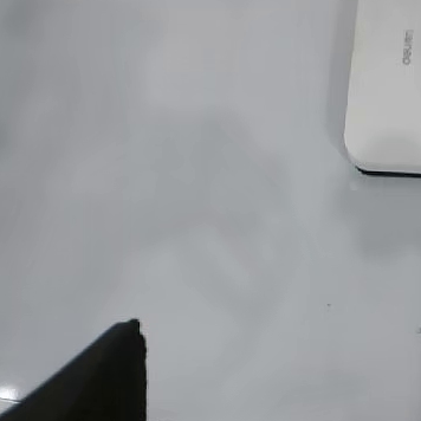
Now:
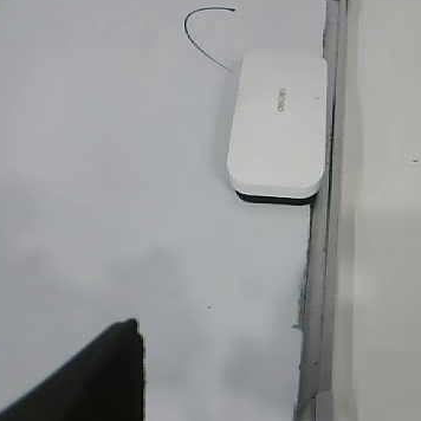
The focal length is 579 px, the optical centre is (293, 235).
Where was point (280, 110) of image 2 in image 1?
[406, 62]
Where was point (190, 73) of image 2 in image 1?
[298, 3]
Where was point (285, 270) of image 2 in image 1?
[410, 261]
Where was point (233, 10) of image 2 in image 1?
out of view
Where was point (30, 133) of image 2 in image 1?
[133, 95]
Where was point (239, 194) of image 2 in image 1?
[357, 168]
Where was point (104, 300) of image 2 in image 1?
[222, 295]
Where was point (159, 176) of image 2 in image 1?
[269, 145]
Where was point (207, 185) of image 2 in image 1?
[321, 154]
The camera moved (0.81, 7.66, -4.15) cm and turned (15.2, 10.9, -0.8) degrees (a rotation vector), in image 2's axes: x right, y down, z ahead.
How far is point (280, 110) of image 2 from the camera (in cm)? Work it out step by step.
Same point in image 1: (406, 62)
Lens distortion: small
Corrected for the turn = (406, 62) rotated by (-15.2, -10.9, 0.8) degrees = (293, 223)
Disparity in y = 223 - 110 = 113 px
Pixels from centre = 223 - 235 = -12 px
Depth = (focal length * move down - pixels from centre * move ahead) / disparity = (579 * 7.66 - (-12) * (-4.15)) / 113 = (4435.14 - 49.8) / 113 = 4385.34 / 113 = 38.8 cm
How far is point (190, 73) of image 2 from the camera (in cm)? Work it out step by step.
Same point in image 1: (298, 3)
Lens distortion: small
Corrected for the turn = (298, 3) rotated by (-15.2, -10.9, 0.8) degrees = (191, 165)
Disparity in y = 165 - 73 = 92 px
Pixels from centre = 165 - 235 = -70 px
Depth = (focal length * move down - pixels from centre * move ahead) / disparity = (579 * 7.66 - (-70) * (-4.15)) / 92 = (4435.14 - 290.5) / 92 = 4144.64 / 92 = 45.1 cm
